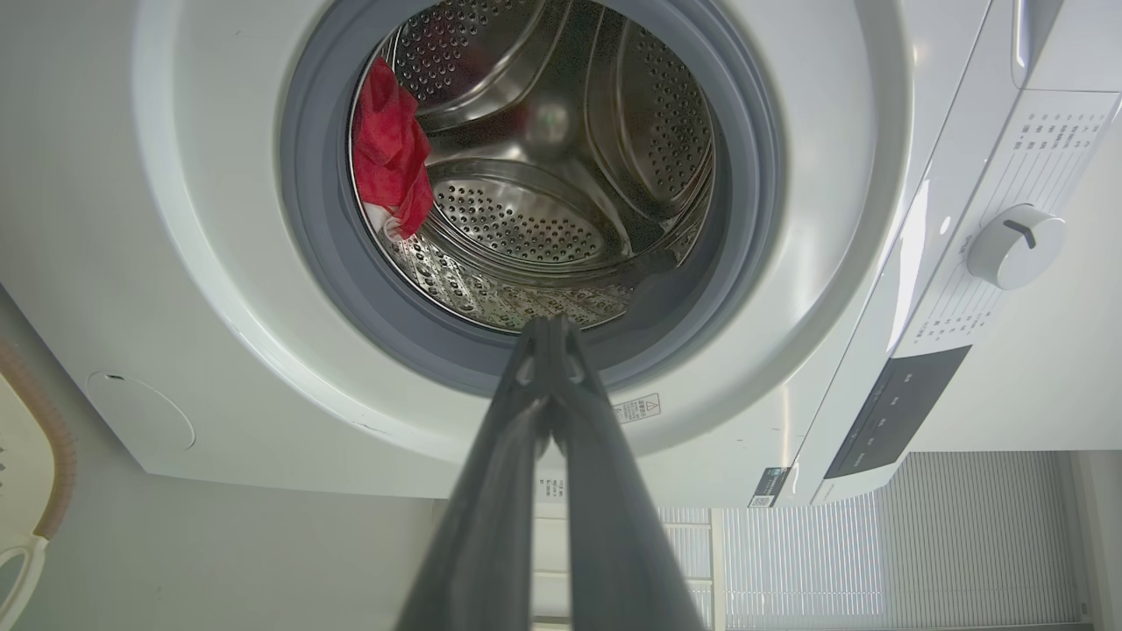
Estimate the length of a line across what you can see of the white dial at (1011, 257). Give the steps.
Real span ≈ 5.5 cm
Opposite edges: (997, 286), (1036, 207)
Span in the image = sqrt((1036 - 997)^2 + (286 - 207)^2) = 88 px
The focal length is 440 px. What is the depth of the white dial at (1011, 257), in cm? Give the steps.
Distance from the camera = focal length * real span / span in the image = 440 * 5.5 / 88 = 27.5 cm
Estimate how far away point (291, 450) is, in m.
0.428
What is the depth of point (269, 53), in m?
0.256
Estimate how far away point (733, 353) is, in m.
0.359
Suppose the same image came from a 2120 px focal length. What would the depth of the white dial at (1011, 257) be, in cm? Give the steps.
Distance from the camera = focal length * real span / span in the image = 2120 * 5.5 / 88 = 132.5 cm
